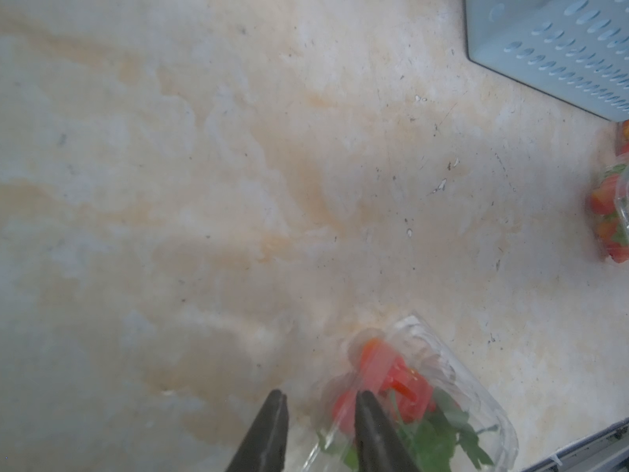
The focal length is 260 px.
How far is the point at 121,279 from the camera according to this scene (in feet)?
0.286

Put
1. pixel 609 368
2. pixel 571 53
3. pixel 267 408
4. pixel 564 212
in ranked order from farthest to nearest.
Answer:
pixel 609 368 > pixel 564 212 > pixel 571 53 > pixel 267 408

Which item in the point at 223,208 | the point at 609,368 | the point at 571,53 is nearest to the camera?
the point at 223,208

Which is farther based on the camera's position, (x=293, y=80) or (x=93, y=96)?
(x=293, y=80)

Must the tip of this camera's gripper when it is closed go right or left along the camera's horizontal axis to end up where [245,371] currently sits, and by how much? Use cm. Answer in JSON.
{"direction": "left", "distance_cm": 2.6}

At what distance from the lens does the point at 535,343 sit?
0.209 metres

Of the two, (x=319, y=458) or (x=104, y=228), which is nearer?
(x=104, y=228)

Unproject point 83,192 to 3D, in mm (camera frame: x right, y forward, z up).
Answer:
(-75, 84, 13)

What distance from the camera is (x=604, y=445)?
0.866ft

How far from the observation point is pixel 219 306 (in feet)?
0.332

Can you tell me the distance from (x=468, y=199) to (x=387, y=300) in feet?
0.299

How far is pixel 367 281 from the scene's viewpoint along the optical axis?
0.444ft

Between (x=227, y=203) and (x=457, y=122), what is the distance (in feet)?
0.515

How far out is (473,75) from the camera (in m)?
0.187

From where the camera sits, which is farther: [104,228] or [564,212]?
[564,212]

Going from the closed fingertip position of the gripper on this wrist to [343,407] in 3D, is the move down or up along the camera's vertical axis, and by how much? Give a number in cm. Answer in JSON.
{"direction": "down", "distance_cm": 2.1}

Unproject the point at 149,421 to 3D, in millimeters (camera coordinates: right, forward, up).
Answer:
(-57, 88, -60)

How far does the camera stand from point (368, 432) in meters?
0.071

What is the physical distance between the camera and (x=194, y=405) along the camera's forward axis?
0.095 m

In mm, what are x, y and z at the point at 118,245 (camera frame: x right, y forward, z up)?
(-66, 87, -3)

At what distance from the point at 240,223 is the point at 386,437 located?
83 mm

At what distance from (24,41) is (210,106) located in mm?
53

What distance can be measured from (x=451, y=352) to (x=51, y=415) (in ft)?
0.604

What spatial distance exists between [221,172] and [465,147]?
0.159 meters

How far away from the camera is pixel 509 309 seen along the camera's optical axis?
195 millimetres

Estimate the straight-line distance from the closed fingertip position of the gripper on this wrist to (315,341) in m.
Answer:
0.027

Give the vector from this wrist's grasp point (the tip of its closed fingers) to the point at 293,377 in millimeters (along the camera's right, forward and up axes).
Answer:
(-7, 20, -5)
